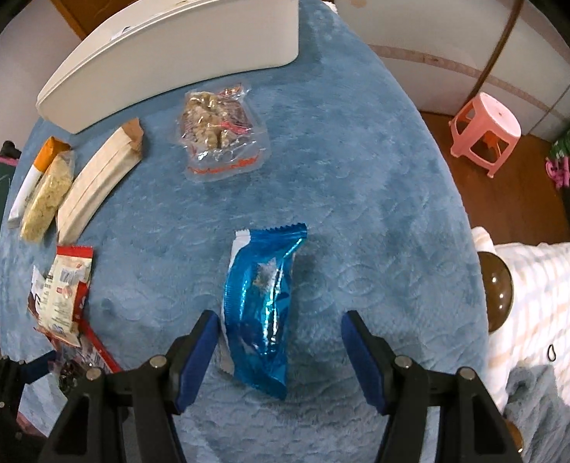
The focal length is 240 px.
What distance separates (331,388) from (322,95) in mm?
193

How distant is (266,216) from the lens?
13.4 centimetres

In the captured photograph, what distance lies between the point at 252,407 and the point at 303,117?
186mm

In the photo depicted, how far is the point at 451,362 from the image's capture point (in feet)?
0.320

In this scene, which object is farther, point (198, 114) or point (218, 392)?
point (198, 114)

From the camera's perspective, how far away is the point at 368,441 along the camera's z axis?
0.090 m

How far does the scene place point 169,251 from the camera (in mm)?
134

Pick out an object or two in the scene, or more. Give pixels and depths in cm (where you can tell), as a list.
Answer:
- shiny blue packet (264, 307): 9.7 cm
- pink stool (486, 129)
- blue cloth (376, 172): 13.5 cm
- white bin (171, 59)

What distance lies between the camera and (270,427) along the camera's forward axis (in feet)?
0.327

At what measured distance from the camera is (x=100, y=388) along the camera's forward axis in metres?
0.047

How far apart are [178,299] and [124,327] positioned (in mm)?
51

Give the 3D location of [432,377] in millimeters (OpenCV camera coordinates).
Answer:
(56, 52, 63)

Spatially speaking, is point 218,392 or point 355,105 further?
point 355,105

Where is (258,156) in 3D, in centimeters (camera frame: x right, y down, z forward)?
(-1.4, -4.2, 12.7)

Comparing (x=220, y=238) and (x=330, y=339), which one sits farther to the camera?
(x=220, y=238)

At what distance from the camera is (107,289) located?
132mm

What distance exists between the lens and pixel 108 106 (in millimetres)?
172

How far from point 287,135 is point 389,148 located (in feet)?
0.221
